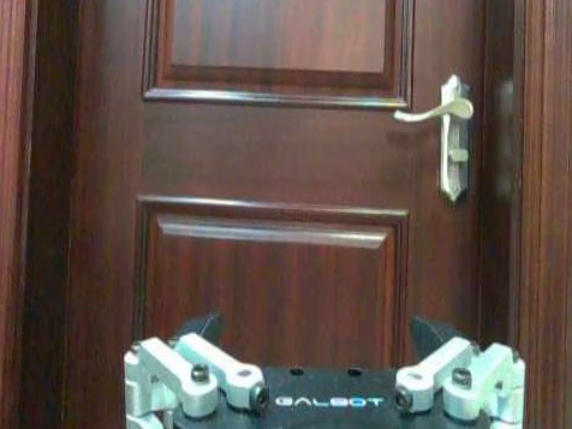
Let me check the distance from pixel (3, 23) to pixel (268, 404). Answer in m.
0.631m
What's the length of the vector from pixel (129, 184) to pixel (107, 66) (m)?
0.153m
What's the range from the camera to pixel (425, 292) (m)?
0.609m
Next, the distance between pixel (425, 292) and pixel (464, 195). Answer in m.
0.129m
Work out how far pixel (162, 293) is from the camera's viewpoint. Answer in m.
0.651m
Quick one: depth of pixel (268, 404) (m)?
0.130m
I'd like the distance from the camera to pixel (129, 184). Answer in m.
0.652m
